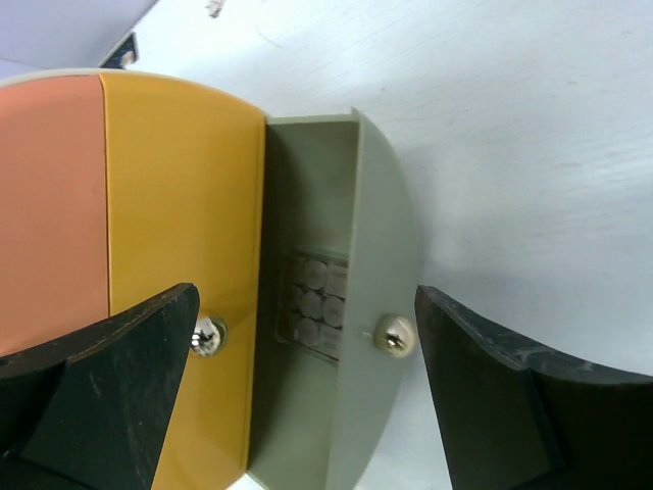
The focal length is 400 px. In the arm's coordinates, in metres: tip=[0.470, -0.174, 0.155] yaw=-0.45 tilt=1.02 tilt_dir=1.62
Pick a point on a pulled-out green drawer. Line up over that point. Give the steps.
Pulled-out green drawer: at (383, 235)
Going straight down, the gripper lands at: (381, 279)
Offset right in the picture ≈ 0.000 m
Offset up in the picture ≈ 0.021 m
Picture right, in the arm's axes = (cos(yaw), sin(yaw)) = (cos(-0.45), sin(-0.45)) = (0.900, -0.435)
Picture up, in the arm's axes = (-sin(yaw), cos(yaw)) = (0.435, 0.900)
Move = offset right · picture right + offset up · picture up = 0.000 · (0.900, -0.435) + 0.021 · (0.435, 0.900) = (0.009, 0.019) m
Goal = tip + move = (0.470, -0.174) + (0.009, 0.019) = (0.479, -0.155) m
Length of the move = √(0.009² + 0.019²) = 0.021 m
Lined up before the move (within 0.02 m)? 0.021 ≥ 0.02, so no
